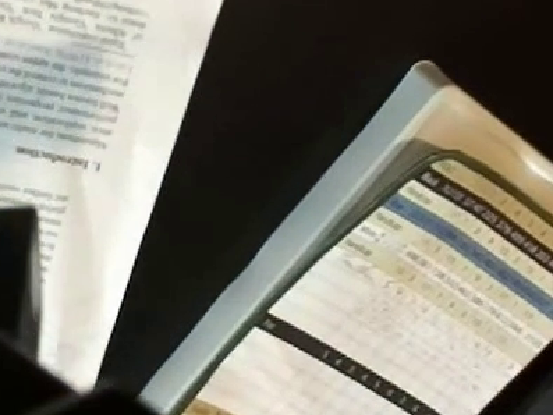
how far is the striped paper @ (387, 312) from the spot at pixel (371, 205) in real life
In the real scene, the spot at pixel (371, 205) and the striped paper @ (387, 312) are separated by 4.4 centimeters, point to point.

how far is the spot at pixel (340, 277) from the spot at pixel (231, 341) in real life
In the real scene, the spot at pixel (231, 341) and the spot at pixel (340, 277) are separated by 4.1 centimeters, point to point.

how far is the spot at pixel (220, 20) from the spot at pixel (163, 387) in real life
In the real scene, the spot at pixel (163, 387) and the spot at pixel (220, 20) are separated by 12.7 centimeters, point to point.

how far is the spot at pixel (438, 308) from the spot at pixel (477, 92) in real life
In the real scene, the spot at pixel (477, 92) and the spot at pixel (438, 308) are separated by 7.3 centimeters, point to point.

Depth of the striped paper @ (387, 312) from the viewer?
In this image, the depth of the striped paper @ (387, 312) is roughly 35.1 centimeters.

